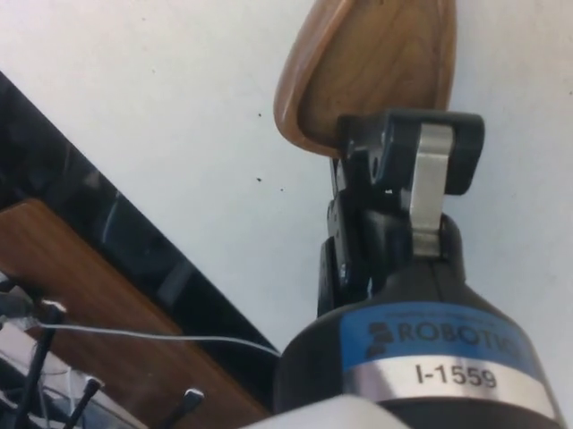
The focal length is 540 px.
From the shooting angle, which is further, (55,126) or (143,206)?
(143,206)

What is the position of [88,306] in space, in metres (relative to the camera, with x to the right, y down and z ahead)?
(-0.285, 0.117, 0.780)

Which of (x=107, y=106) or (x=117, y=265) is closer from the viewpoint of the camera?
(x=107, y=106)

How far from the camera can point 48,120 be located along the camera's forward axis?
17.55 inches

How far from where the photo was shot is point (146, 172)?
1.482ft

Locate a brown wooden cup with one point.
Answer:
(371,62)

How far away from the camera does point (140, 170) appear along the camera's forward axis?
45.2 cm

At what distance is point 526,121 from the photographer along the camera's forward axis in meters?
0.299

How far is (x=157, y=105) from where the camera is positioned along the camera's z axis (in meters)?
0.390

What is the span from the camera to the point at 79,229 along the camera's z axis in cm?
65.4

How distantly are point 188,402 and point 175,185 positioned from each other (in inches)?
20.74

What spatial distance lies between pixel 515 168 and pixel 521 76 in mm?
61

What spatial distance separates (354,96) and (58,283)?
63.0 centimetres

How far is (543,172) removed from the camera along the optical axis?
31.8 centimetres

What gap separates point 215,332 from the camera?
0.721 metres

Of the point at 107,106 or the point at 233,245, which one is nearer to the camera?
the point at 107,106

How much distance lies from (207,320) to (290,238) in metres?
0.291

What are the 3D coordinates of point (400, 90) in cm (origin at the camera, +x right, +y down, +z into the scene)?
(5.2, -6.2, 25.2)
